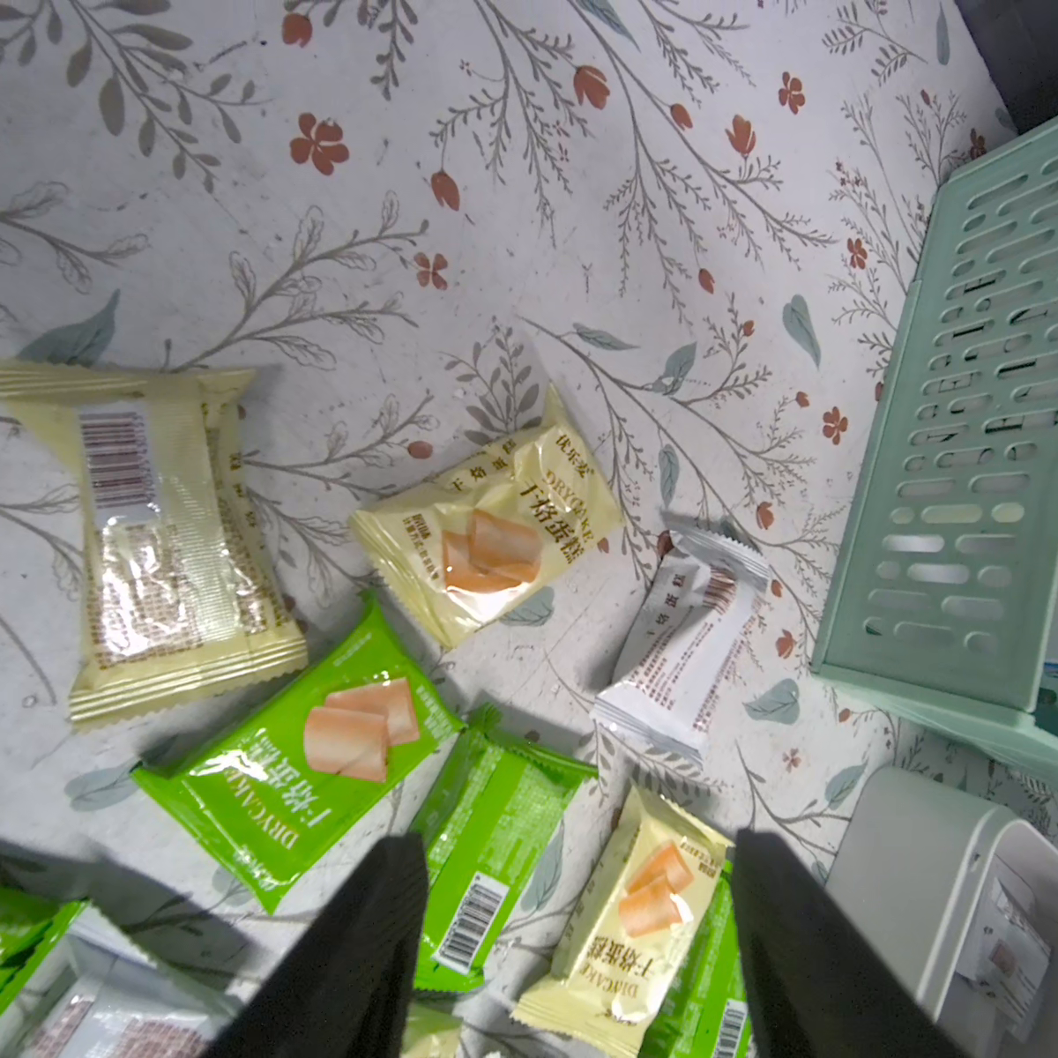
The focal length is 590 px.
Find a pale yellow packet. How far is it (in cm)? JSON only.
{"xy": [621, 953], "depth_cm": 21.1}
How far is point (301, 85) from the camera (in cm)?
17.9
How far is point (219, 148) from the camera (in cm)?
16.9
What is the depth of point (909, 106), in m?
0.309
